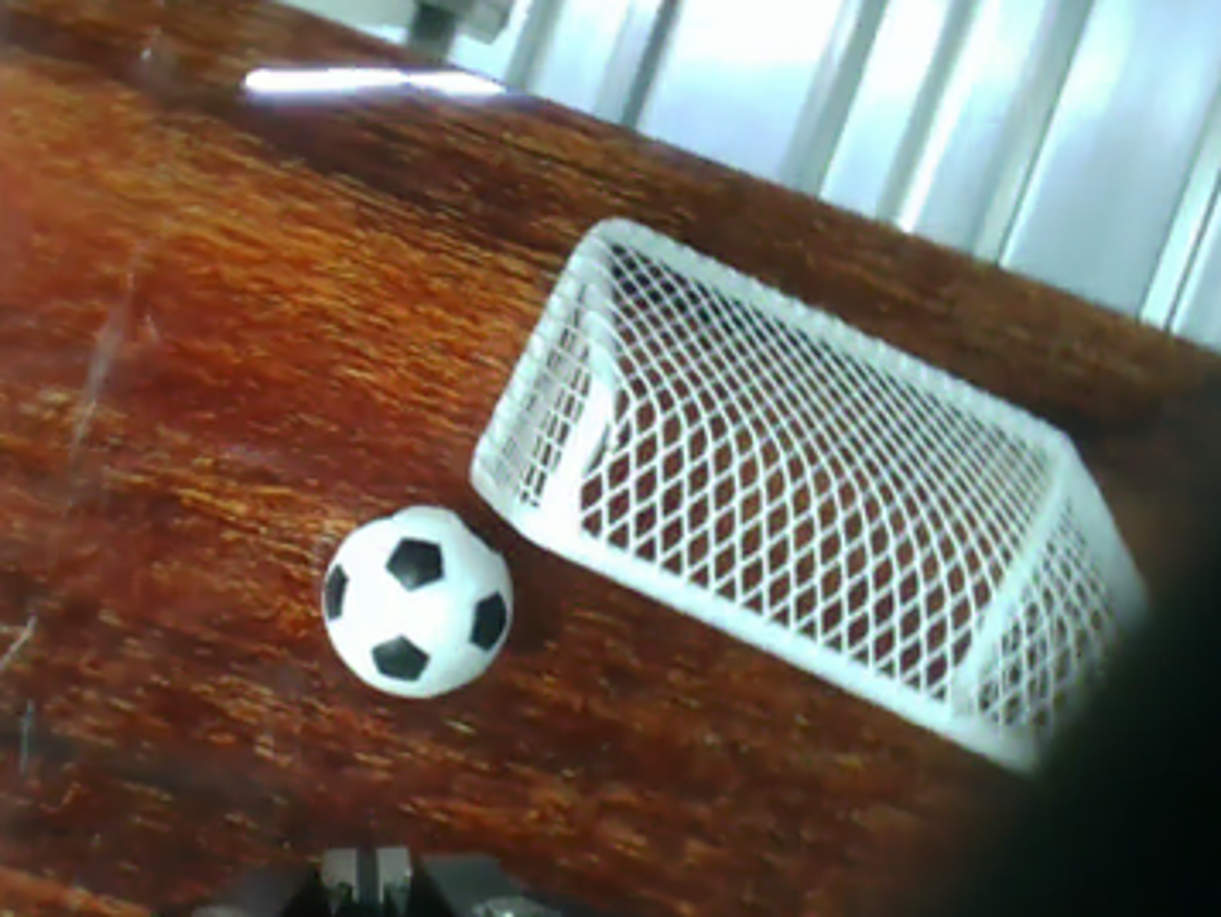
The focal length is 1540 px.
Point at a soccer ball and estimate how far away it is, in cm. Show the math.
Position in the image: (418, 583)
Edges: (348, 537), (481, 670)
Size in the image = √((481 − 348)² + (670 − 537)²) = 188 px
Real size ≈ 3.4 cm
Depth = focal length × real size ÷ size in the image = 1540 × 3.4 ÷ 188 = 27.9 cm
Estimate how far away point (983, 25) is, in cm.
31.1
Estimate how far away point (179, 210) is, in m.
0.294
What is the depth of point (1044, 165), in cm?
31.5
